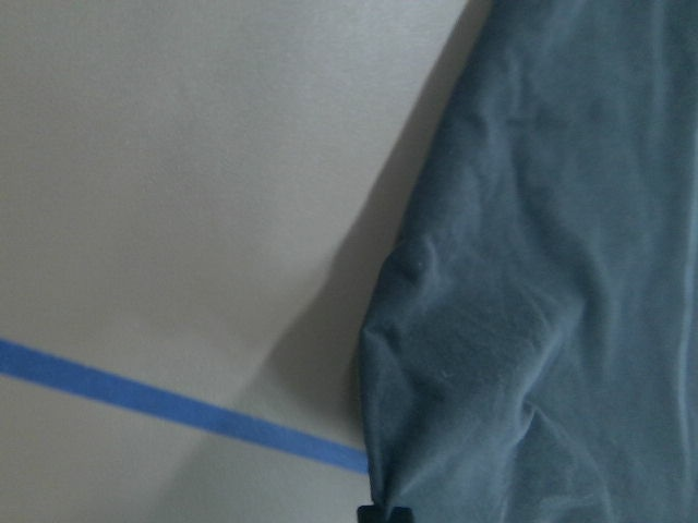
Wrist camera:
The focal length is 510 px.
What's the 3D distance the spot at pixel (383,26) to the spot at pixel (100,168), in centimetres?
Roughly 12.0 centimetres in a straight line.
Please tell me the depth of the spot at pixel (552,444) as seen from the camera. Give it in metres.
Somewhere near 0.248 metres.
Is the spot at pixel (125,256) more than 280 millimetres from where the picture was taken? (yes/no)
No.
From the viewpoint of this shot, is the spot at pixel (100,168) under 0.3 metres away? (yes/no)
Yes.
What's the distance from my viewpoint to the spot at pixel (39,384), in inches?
6.5 inches from the camera.
